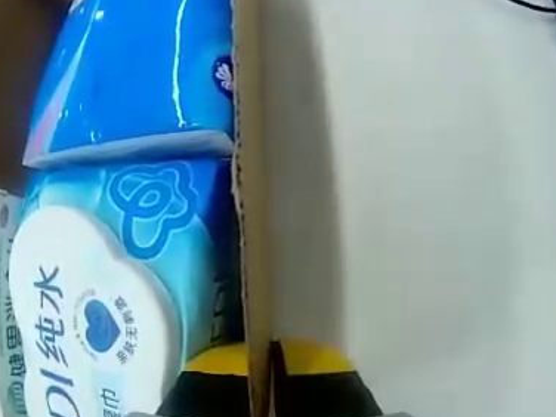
[request] is pixel 402,241 closer than 8cm to the camera
[reply] nope
[request] how far between pixel 15,204 and pixel 463,201
In cm, please.
[reply] roughly 20.7cm
[request] Can you measure pixel 453,153 to pixel 195,340 in cm?
[reply] roughly 14.2cm
[request] How far back from the lens is pixel 226,170 in cm?
[reply] roughly 10.0cm
[request] From the camera's point of view, is pixel 156,156 or pixel 453,153 farther away?
[reply] pixel 453,153
[request] How far away from the viewer does pixel 15,204 sit in cm?
[reply] roughly 9.9cm
[request] Estimate how far from the lens pixel 195,340 is. In cm, please.
[reply] roughly 8.6cm
